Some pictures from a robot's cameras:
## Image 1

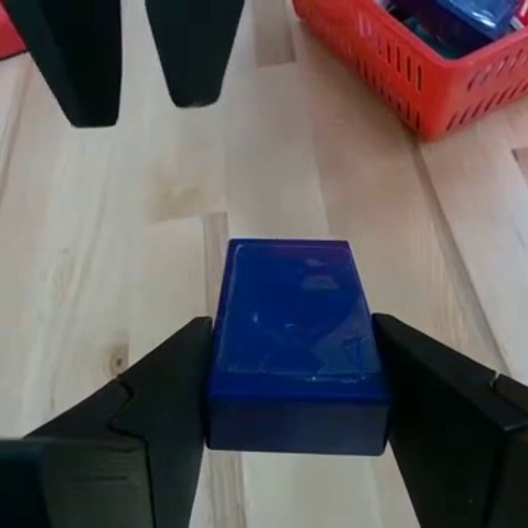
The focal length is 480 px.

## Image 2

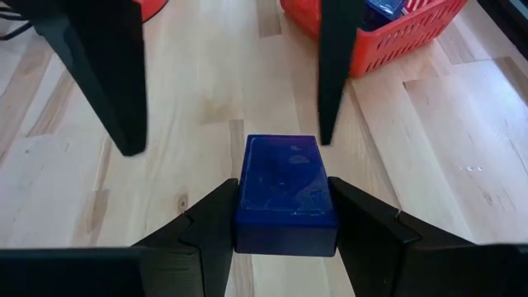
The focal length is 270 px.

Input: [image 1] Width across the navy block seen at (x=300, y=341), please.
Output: I'd put it at 32 millimetres.
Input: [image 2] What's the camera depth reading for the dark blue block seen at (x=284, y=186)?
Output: It's about 98 millimetres away.
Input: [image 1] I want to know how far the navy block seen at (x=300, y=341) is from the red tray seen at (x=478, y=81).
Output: Straight line: 156 millimetres.
